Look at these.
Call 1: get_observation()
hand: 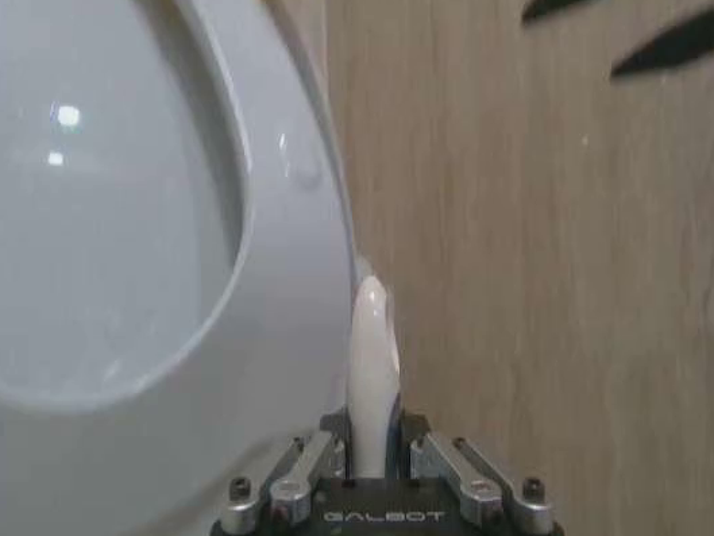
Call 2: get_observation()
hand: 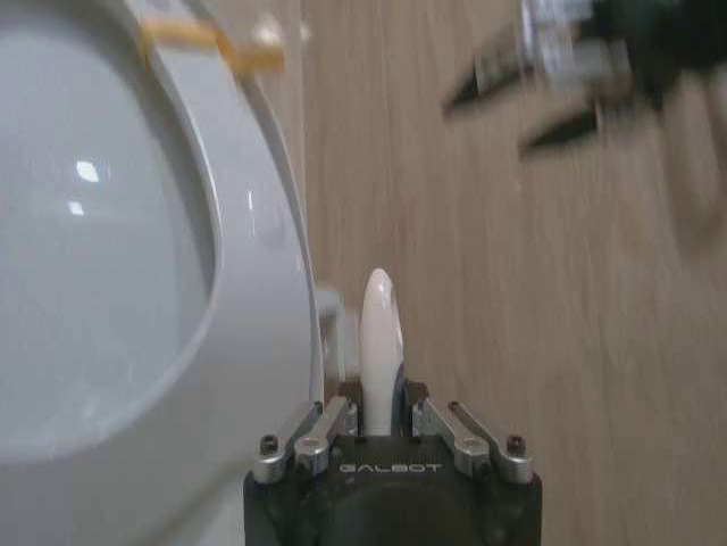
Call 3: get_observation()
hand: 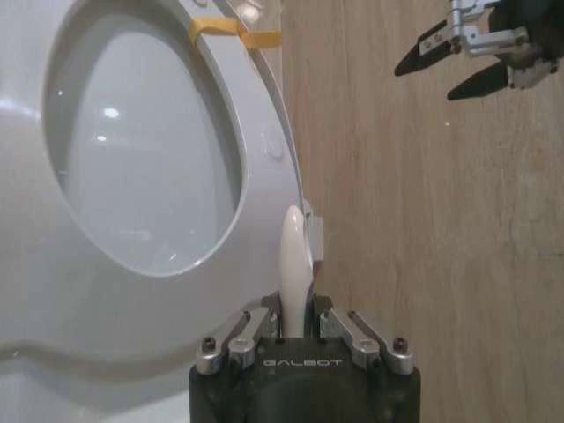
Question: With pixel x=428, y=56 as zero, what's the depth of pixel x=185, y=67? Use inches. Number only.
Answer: 5.7

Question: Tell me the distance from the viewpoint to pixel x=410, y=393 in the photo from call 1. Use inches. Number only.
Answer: 28.1

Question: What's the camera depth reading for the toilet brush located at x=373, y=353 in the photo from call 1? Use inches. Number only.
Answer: 6.9

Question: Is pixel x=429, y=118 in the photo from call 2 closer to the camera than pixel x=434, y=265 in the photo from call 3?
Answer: no

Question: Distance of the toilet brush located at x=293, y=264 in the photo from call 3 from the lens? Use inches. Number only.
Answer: 7.0

